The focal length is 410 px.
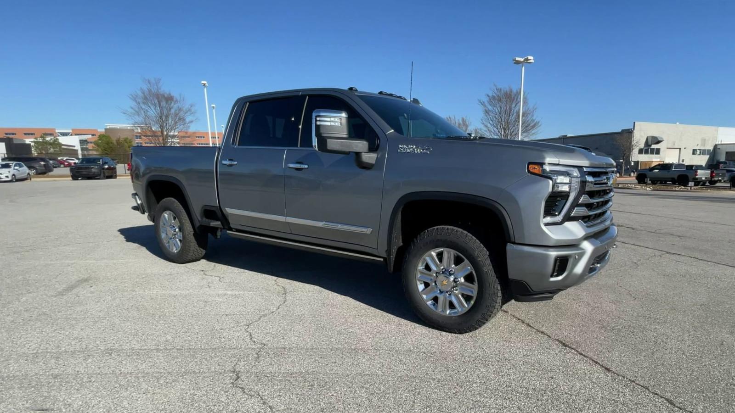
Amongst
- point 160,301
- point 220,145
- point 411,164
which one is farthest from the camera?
point 220,145

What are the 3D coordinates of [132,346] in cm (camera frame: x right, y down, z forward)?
(-173, 103, 305)

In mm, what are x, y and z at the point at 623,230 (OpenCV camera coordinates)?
(4933, 465, 7988)

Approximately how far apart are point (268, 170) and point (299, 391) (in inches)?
93.5

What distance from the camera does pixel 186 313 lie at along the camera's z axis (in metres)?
3.69

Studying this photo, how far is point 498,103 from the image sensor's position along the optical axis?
2570 centimetres

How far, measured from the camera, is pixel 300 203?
4031 millimetres

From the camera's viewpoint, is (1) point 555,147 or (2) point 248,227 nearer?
(1) point 555,147

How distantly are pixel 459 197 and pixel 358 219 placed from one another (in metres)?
0.97

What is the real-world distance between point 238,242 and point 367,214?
3.87m

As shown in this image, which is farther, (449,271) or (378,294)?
(378,294)

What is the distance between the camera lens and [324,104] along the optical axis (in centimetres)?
418

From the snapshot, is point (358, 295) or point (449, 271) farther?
point (358, 295)

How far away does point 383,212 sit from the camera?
350 centimetres

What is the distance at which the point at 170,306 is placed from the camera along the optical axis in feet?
12.7

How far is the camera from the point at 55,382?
2.57m

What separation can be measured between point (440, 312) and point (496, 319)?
640 mm

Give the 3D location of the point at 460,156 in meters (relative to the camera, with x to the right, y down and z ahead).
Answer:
(0.71, -0.38, 3.15)

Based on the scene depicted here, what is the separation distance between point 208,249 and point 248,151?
2494mm

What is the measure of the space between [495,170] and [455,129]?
1.56 meters

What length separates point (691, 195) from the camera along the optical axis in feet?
61.9

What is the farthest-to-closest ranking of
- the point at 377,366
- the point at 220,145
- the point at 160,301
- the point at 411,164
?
the point at 220,145 → the point at 160,301 → the point at 411,164 → the point at 377,366

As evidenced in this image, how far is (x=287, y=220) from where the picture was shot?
4.18m
